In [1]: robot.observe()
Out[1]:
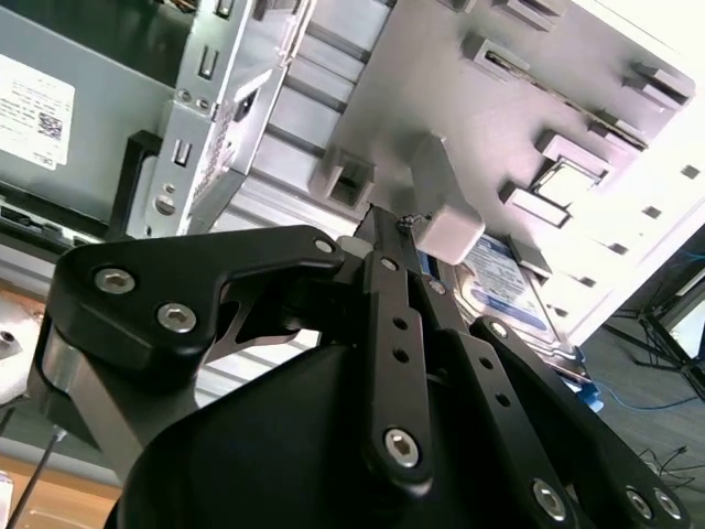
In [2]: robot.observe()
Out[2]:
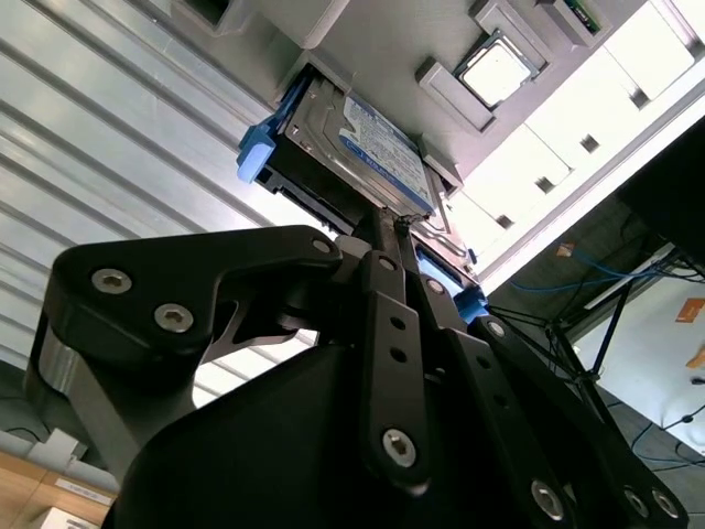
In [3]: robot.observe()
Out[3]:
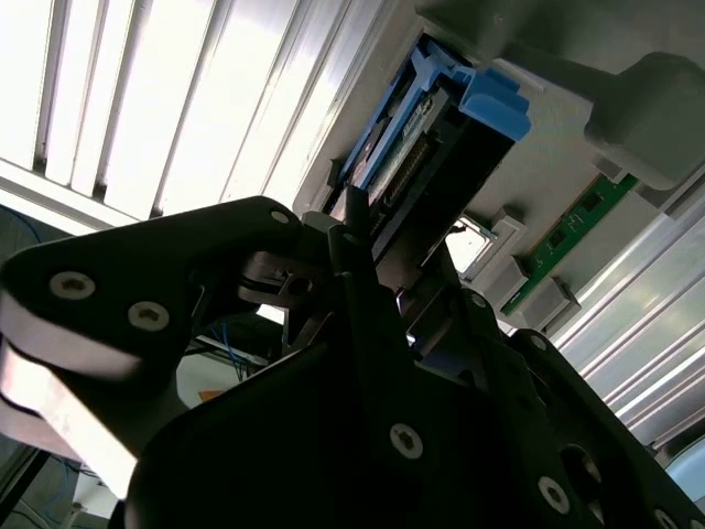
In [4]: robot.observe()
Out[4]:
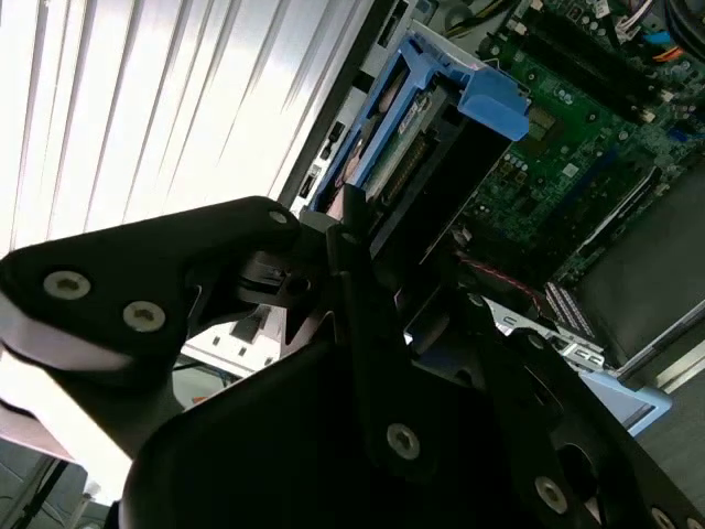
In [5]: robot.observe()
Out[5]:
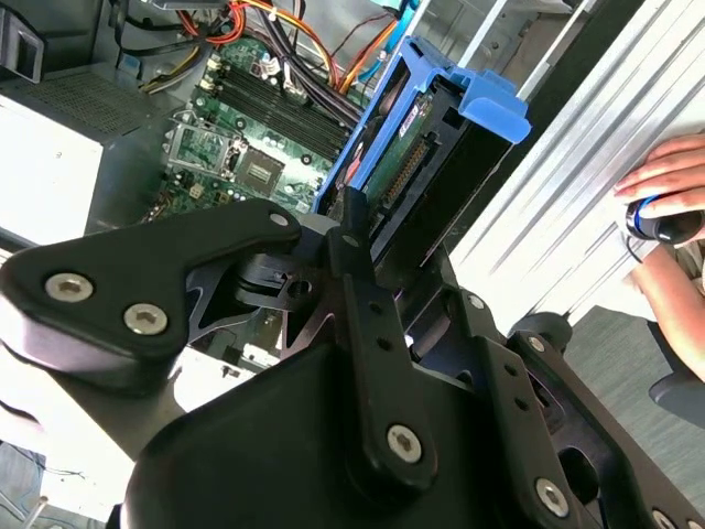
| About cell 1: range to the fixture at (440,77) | 31.0 cm |
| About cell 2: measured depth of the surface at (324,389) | 7.7 cm |
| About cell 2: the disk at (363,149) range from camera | 20.0 cm |
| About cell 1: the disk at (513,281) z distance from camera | 31.1 cm |
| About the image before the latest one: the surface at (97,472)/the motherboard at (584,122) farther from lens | the motherboard at (584,122) |
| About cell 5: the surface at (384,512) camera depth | 6.1 cm |
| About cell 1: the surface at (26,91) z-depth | 18.0 cm |
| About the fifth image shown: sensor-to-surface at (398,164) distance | 13.5 cm |
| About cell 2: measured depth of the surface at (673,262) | 110.4 cm |
